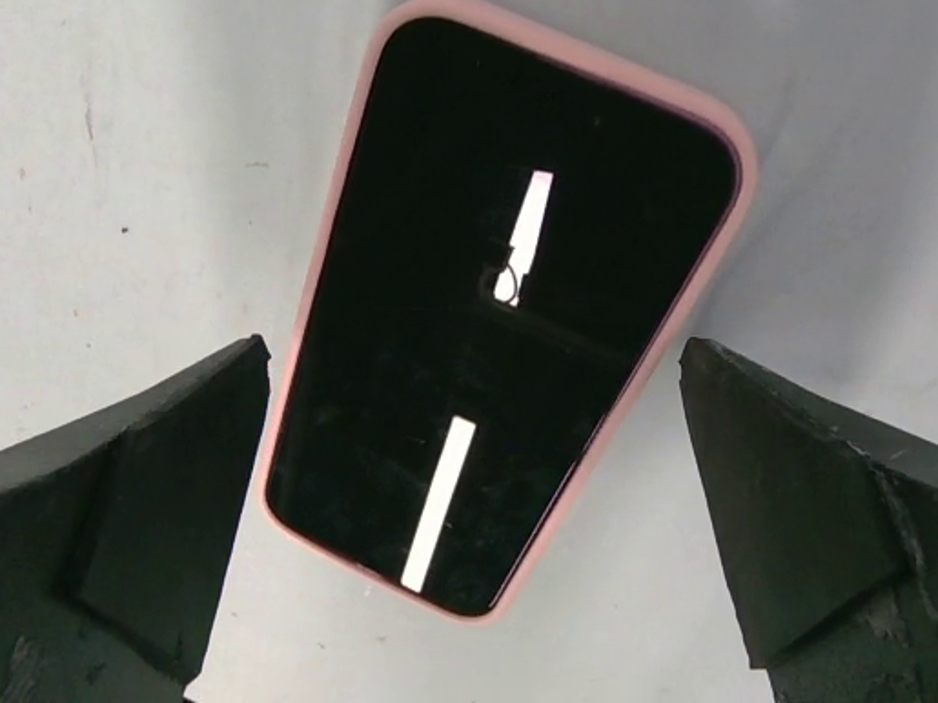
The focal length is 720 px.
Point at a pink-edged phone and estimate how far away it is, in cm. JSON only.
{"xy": [538, 201], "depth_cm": 13.9}
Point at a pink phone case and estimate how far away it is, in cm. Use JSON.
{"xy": [567, 51], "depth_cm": 12.8}
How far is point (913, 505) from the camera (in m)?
0.070
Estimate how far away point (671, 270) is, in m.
0.137
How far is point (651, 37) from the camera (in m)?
0.129
